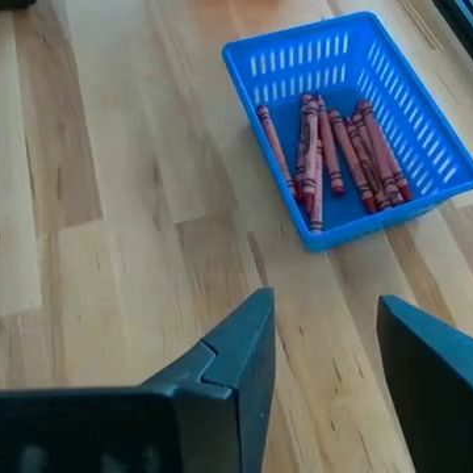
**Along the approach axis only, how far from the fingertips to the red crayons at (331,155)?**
about 20.8 centimeters

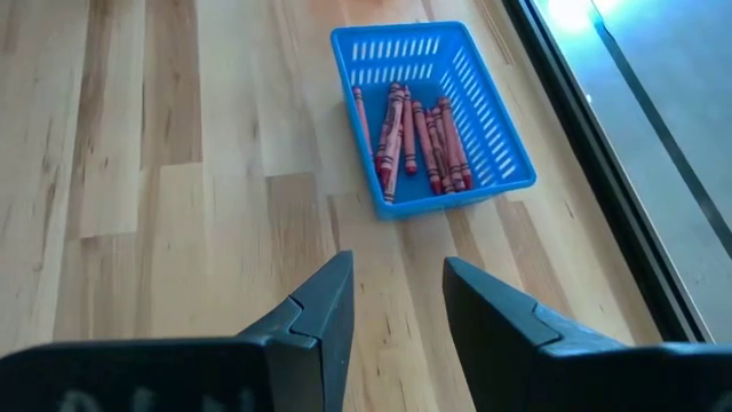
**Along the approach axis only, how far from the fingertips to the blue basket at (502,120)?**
about 18.2 centimeters

